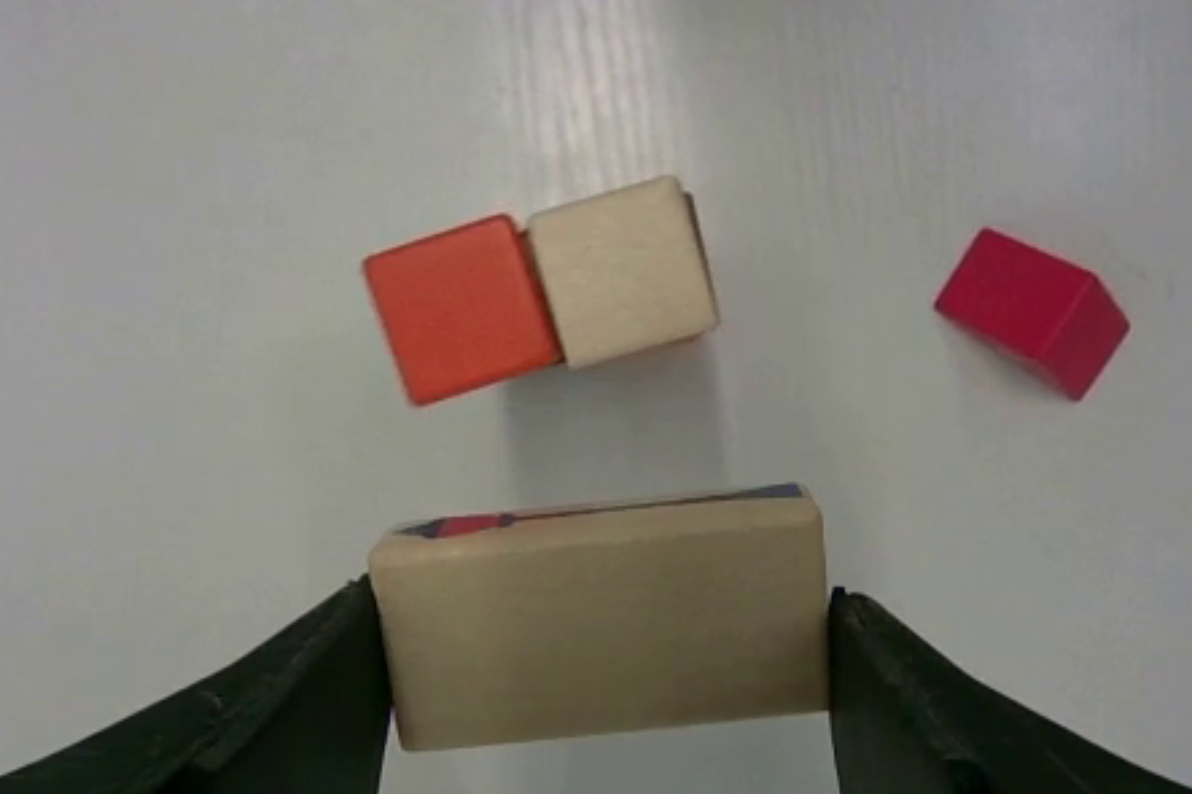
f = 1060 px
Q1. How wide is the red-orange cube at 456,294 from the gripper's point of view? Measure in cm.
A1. 3.0cm

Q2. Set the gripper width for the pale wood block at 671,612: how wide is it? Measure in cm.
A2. 3.0cm

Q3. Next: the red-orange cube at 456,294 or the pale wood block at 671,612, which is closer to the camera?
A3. the pale wood block

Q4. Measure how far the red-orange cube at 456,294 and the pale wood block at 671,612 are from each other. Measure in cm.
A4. 8.9cm

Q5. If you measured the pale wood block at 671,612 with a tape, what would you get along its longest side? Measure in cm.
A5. 5.7cm

